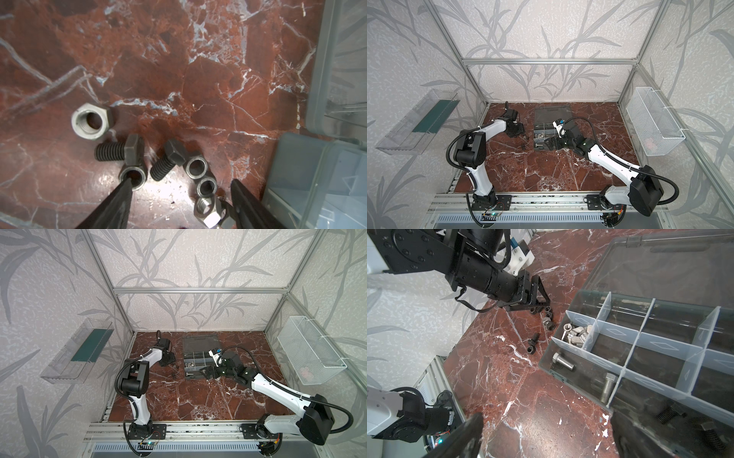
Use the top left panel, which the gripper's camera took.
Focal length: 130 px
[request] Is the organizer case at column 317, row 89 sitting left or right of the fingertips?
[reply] Right, as far as I can tell.
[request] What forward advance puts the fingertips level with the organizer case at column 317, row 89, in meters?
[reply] About 0.045 m along the axis.
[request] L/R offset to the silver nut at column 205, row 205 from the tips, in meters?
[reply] Something like 0.022 m right.
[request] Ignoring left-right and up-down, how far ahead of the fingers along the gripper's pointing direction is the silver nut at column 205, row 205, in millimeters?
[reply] 10 mm forward.
